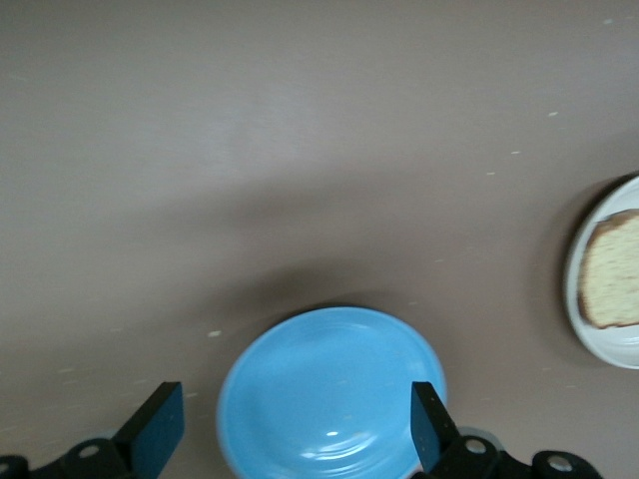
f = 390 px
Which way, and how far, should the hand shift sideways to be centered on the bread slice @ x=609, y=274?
28.6cm to the right.
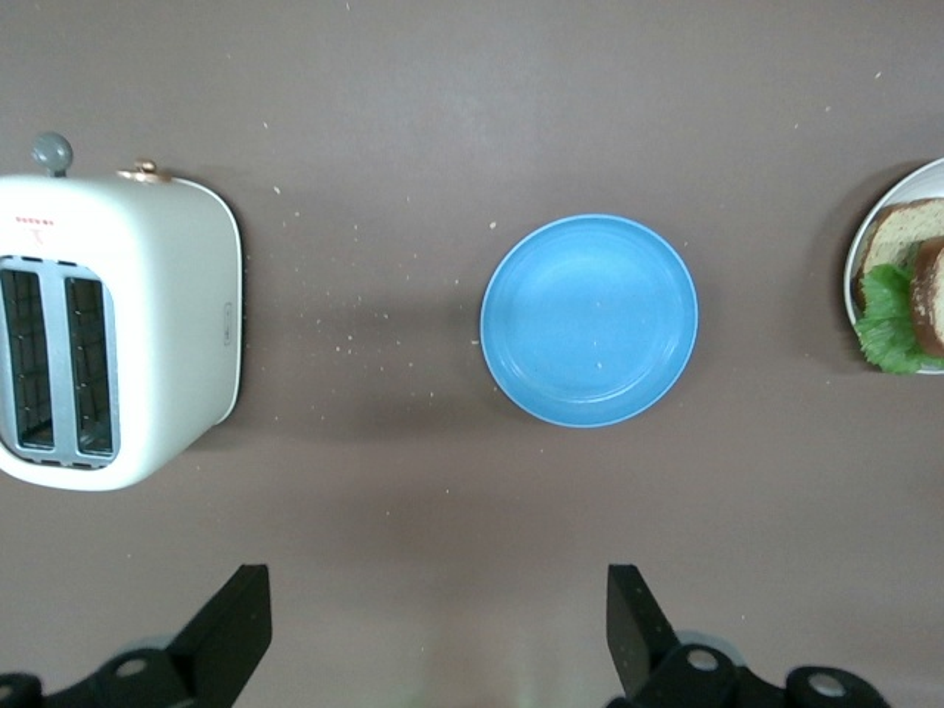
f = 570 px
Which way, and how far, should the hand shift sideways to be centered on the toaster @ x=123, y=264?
22.0cm to the left.
